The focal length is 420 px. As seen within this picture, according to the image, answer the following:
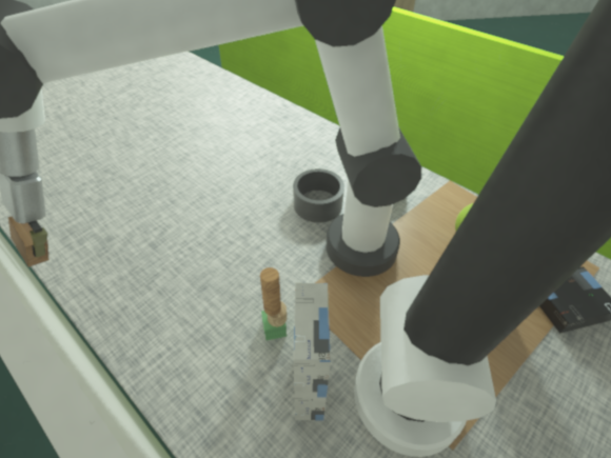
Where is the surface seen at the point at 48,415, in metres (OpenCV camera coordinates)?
(-0.116, 0.084, 0.189)

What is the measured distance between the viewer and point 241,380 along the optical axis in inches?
22.05

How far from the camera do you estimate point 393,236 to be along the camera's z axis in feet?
2.23

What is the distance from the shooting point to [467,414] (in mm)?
420

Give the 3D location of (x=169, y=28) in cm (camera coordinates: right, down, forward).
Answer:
(-12.7, -18.6, 37.5)

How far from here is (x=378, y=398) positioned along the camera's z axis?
0.51 meters

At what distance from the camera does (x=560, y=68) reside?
22.2cm

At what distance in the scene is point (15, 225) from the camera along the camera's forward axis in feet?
1.77

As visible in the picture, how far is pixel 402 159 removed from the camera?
0.51 m

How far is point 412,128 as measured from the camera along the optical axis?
126.0 centimetres

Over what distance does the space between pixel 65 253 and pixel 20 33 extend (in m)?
0.41

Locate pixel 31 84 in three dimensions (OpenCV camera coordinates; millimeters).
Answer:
(-274, -144, 399)

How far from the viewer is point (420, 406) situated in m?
0.42

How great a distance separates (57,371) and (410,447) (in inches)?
15.90
